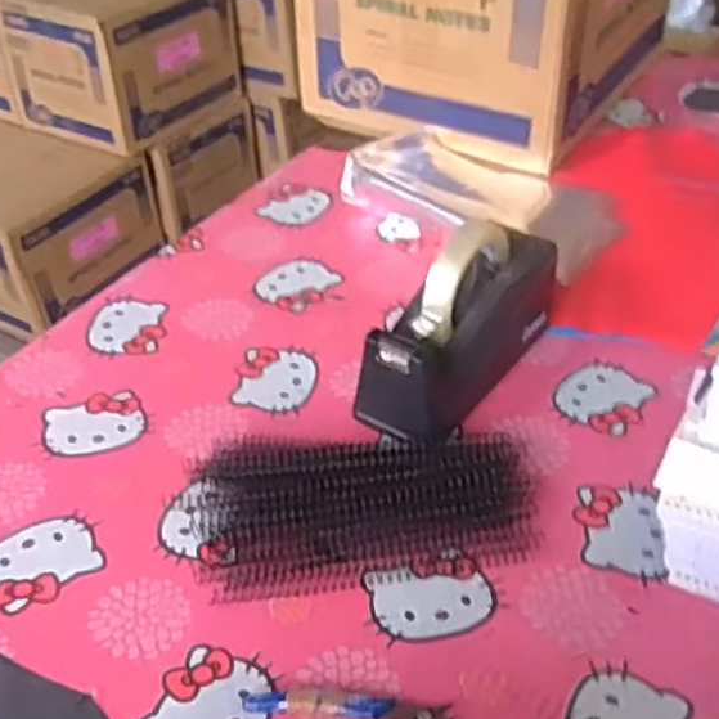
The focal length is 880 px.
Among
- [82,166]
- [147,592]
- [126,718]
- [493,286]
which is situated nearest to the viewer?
[126,718]

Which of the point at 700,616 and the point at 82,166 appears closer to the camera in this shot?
the point at 700,616

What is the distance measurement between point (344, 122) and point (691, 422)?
0.736 meters

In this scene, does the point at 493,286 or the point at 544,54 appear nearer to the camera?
the point at 493,286

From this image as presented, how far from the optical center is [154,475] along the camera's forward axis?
0.681 metres

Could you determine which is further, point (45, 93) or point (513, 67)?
point (45, 93)

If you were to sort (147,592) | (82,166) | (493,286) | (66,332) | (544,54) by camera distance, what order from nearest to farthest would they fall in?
(147,592)
(493,286)
(66,332)
(544,54)
(82,166)

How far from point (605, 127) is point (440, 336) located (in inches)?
20.90

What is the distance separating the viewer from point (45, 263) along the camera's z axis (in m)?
2.009

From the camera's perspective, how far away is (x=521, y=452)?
68.3 centimetres

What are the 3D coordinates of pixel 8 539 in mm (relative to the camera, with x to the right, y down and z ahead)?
(-255, 132, 637)

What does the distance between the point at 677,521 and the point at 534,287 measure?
261mm

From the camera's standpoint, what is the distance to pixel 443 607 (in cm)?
58.1

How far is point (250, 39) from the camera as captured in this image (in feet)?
7.813

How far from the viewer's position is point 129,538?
63.6 cm

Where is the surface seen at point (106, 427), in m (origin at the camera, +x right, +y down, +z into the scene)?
(-0.209, 0.057, 0.729)

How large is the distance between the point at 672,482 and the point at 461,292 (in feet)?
0.766

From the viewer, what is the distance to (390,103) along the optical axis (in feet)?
3.593

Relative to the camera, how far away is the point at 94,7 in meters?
2.011

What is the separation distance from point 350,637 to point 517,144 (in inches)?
25.81

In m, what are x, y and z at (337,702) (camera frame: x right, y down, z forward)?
(-0.013, 0.207, 0.518)

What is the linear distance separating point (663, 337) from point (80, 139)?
171.9cm

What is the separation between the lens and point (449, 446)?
679 mm
